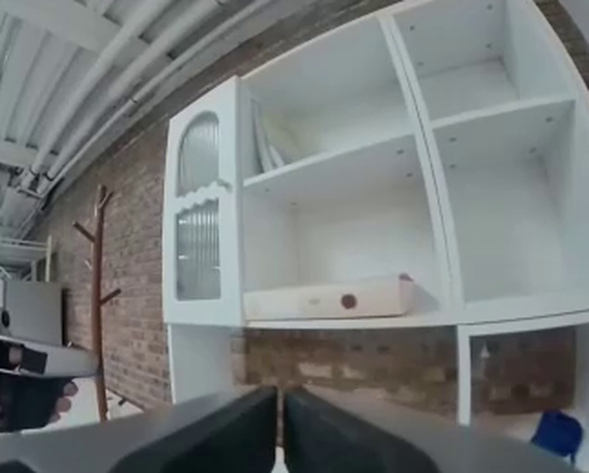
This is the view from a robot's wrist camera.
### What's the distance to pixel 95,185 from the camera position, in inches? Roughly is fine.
77

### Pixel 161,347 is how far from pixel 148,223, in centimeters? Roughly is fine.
67

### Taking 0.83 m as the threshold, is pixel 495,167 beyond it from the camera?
no

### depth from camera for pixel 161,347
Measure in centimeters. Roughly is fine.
122

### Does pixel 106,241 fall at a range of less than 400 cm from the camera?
yes

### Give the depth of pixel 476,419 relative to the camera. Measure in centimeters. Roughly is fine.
55

